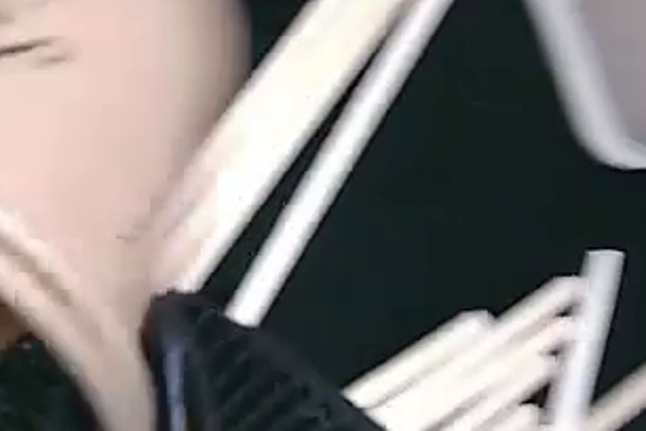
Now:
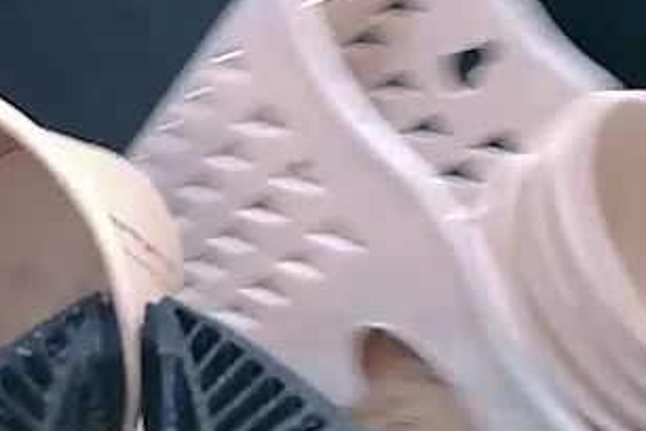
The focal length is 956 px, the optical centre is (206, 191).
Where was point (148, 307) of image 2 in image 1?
moved
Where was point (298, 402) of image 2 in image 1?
on the gripper
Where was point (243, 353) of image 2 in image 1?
on the gripper
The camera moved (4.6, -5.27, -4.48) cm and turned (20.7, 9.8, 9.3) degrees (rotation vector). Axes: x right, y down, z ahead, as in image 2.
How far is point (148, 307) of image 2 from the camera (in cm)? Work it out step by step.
Same point in image 1: it moved, so can't triangulate
Depth ≈ 13.6 cm
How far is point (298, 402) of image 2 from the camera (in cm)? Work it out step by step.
Same point in image 1: it moves with the camera, so can't triangulate
Depth ≈ 11.3 cm
